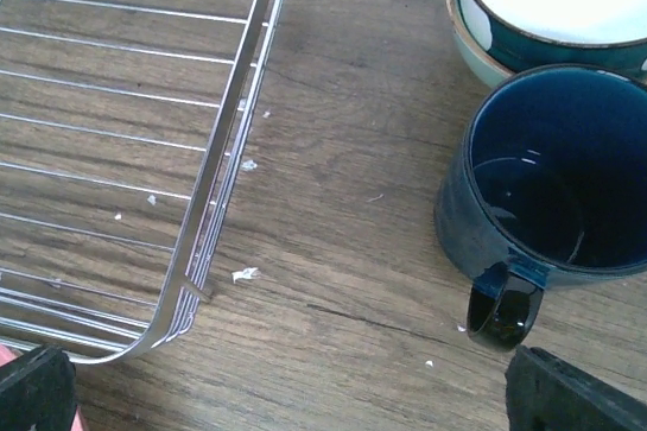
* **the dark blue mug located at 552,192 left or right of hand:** right
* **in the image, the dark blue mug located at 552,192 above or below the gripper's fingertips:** above
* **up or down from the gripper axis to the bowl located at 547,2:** up
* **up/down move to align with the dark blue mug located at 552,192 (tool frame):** down by 2.8 centimetres
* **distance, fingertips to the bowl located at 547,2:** 19.9 centimetres
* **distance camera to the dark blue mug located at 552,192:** 25.1 centimetres
